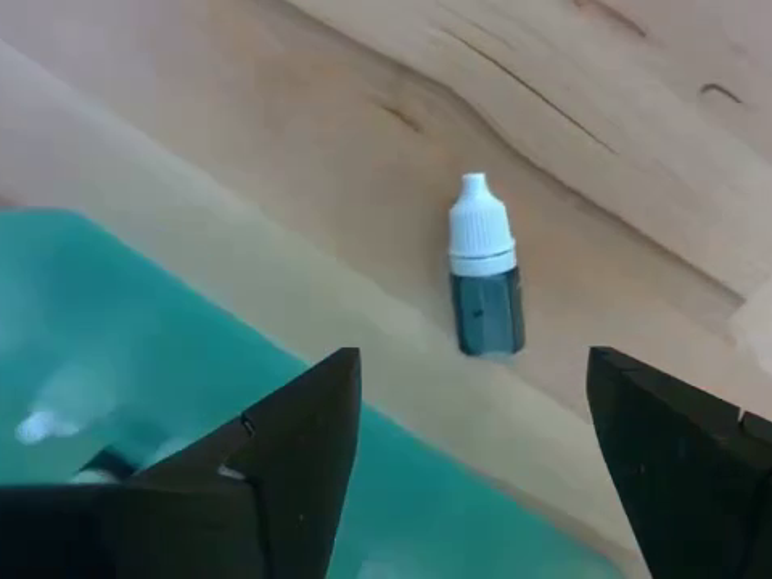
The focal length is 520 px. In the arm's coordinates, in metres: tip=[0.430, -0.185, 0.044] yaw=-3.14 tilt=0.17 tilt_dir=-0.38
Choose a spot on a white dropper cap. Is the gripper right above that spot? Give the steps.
White dropper cap: at (483, 256)
Where the gripper would land: (494, 325)
Error right in the picture ≈ -0.004 m
Error up in the picture ≈ 0.018 m
Picture right, in the arm's axes = (cos(yaw), sin(yaw)) = (cos(-3.14), sin(-3.14)) = (-1.000, -0.002)
Picture up, in the arm's axes = (-sin(yaw), cos(yaw)) = (0.002, -1.000)
Move = error right × picture right + error up × picture up = -0.004 × (-1.000, -0.002) + 0.018 × (0.002, -1.000) = (0.004, -0.018) m
Goal = tip + move = (0.430, -0.185) + (0.004, -0.018) = (0.434, -0.203) m
Distance to move = √(0.004² + (-0.018)²) = 0.018 m
Lined up (within 0.02 m)? 0.018 < 0.02, so yes
